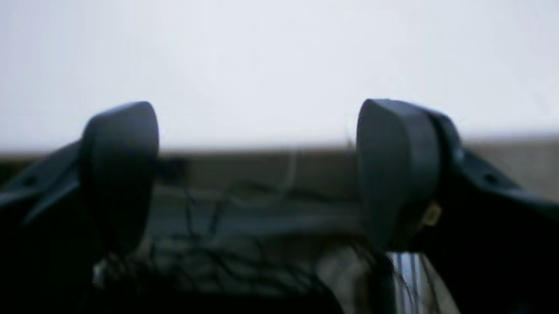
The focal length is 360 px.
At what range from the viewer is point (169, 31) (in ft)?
0.596

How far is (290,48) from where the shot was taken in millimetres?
177

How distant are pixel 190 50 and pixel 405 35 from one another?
4.23 inches

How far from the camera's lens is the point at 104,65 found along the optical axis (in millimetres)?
182

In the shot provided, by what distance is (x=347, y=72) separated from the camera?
0.570 ft

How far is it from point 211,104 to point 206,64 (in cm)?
2.1

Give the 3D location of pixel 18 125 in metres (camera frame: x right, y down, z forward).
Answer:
(-0.139, -0.017, 0.183)

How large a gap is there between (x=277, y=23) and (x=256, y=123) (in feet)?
0.172

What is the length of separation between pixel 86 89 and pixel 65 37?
0.032 m

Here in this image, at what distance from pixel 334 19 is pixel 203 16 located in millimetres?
67

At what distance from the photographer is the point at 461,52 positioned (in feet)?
0.559

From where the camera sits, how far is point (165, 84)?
0.588ft

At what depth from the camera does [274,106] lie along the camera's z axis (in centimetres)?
17.5

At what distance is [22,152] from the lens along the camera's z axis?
18.1cm

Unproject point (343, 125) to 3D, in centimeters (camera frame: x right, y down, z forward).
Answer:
(3.1, -1.5, 17.2)

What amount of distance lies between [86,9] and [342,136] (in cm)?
15.2

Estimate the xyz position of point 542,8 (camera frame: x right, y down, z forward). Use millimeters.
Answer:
(125, -71, 170)

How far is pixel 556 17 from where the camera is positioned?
16.9 cm
